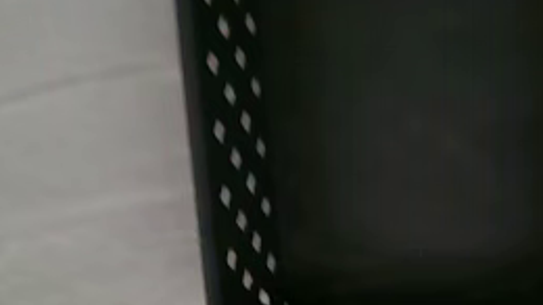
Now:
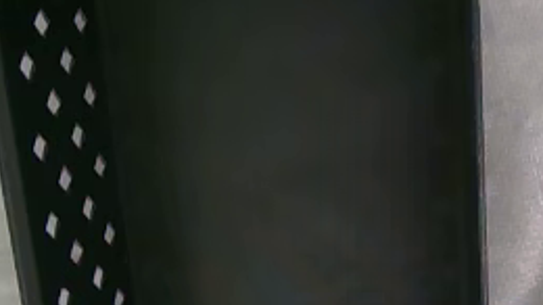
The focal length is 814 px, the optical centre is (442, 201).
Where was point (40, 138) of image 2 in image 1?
[213, 56]
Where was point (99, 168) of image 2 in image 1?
[255, 88]
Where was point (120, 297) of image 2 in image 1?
[266, 204]
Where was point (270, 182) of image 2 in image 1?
[401, 107]
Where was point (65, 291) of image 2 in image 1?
[226, 189]
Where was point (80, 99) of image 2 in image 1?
[243, 26]
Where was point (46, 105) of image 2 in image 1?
[219, 28]
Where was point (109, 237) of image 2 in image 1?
[261, 150]
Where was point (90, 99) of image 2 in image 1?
[251, 27]
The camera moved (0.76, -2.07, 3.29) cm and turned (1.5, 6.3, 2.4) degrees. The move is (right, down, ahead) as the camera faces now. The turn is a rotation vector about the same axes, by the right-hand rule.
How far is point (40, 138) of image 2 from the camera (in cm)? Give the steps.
In image 1: (213, 56)
Lens distortion: small
Corrected for the turn = (213, 56) rotated by (-1.5, -6.3, -2.4) degrees = (108, 85)
Disparity in x = 108 - 40 = 68 px
Pixels from centre = 108 - 442 = -334 px
Depth = (focal length · move right - pixels from centre · move ahead) / disparity = (814 · 0.76 - (-334) · 3.29) / 68 = (618.64 - (-1098.86)) / 68 = 1717.5 / 68 = 25.3 cm
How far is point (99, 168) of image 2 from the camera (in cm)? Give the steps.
In image 1: (255, 88)
Lens distortion: small
Corrected for the turn = (255, 88) rotated by (-1.5, -6.3, -2.4) degrees = (154, 116)
Disparity in x = 154 - 99 = 55 px
Pixels from centre = 154 - 442 = -288 px
Depth = (focal length · move right - pixels from centre · move ahead) / disparity = (814 · 0.76 - (-288) · 3.29) / 55 = (618.64 - (-947.52)) / 55 = 1566.16 / 55 = 28.5 cm
